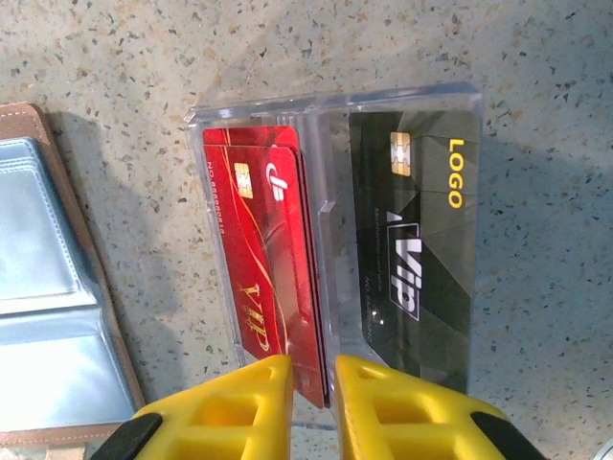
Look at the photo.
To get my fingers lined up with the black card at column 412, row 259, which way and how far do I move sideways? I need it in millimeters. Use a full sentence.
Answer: The off-center distance of the black card at column 412, row 259 from the gripper centerline is 27 mm to the right.
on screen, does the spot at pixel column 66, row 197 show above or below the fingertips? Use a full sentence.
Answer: The spot at pixel column 66, row 197 appears above the fingertips in the frame.
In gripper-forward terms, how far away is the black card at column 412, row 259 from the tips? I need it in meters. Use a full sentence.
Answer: Looking down the gripper's axis, the fingertips are behind the black card at column 412, row 259 by 0.021 m.
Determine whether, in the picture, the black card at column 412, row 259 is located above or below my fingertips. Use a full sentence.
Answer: The black card at column 412, row 259 appears above the fingertips in the picture.
